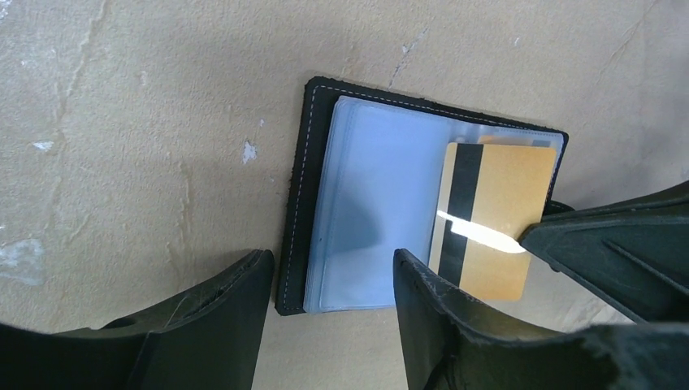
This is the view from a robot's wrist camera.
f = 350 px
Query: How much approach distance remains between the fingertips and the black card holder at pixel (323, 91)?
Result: 4.2 cm in the pointing direction.
